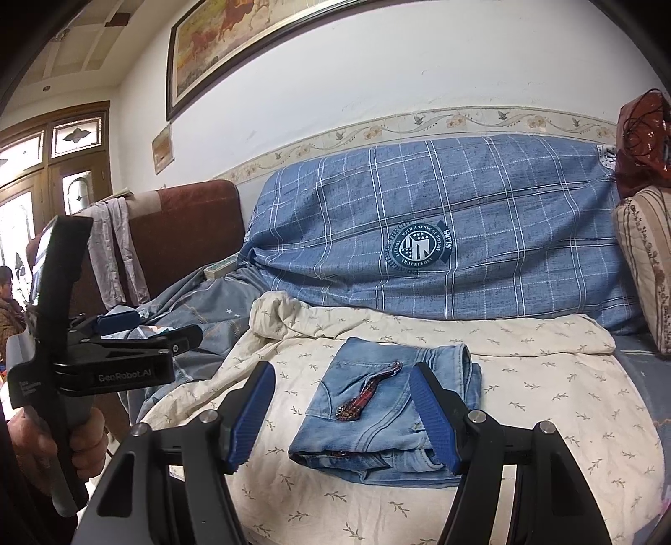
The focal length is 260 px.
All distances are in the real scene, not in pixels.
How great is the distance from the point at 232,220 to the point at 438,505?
1.258 m

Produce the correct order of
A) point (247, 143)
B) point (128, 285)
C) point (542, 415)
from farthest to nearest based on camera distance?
point (247, 143) > point (128, 285) > point (542, 415)

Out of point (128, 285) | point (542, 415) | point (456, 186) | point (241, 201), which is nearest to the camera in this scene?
point (542, 415)

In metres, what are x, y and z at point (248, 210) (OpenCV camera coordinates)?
(-0.448, -0.418, 1.164)

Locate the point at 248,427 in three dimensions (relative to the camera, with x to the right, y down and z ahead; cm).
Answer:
(-3.5, 5.0, 8.4)

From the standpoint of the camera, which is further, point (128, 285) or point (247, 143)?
point (247, 143)

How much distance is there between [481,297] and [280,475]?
1.635ft

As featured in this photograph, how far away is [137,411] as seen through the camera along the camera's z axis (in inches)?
14.13

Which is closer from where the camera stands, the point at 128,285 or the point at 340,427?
the point at 340,427

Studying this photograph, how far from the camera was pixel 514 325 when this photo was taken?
1.406 feet

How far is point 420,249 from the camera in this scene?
553mm

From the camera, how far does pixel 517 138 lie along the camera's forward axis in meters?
0.454

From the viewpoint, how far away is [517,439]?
0.217ft

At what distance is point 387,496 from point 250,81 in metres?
1.529

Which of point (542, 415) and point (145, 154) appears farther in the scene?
point (145, 154)

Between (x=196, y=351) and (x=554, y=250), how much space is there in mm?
820

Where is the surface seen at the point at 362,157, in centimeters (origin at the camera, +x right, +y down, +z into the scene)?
(6.3, -37.8, 63.6)

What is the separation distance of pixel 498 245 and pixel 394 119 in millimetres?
601

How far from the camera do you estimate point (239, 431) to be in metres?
0.076

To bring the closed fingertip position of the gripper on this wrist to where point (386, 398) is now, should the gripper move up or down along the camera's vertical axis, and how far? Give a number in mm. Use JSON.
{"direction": "down", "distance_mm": 91}

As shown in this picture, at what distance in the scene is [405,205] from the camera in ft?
1.904

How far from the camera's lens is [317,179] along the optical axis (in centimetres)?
68.1

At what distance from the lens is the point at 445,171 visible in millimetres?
531

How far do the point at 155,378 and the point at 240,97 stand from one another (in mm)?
1393

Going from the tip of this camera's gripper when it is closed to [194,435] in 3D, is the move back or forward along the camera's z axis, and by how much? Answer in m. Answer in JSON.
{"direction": "back", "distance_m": 0.062}

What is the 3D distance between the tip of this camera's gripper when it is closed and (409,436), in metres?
0.157

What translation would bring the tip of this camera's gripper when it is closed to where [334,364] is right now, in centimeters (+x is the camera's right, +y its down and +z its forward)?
(-1.0, 7.0, 25.5)
